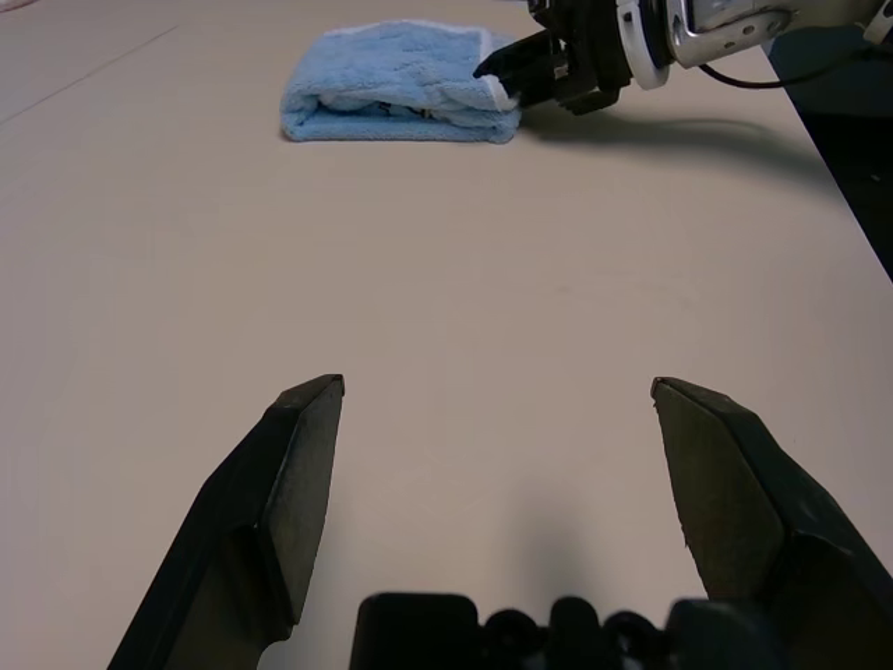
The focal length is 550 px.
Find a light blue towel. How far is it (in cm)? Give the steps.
Pixel: (392, 80)
Endpoints: (291, 80), (499, 82)
Apparent span = sqrt((499 - 291)^2 + (82 - 80)^2) = 208 px
Physical span: about 14.7 cm
Depth = focal length * physical span / apparent span = 550 * 14.7 / 208 = 38.9 cm
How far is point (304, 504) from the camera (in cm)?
9.6
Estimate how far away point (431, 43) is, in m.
0.394
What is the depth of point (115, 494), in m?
0.191
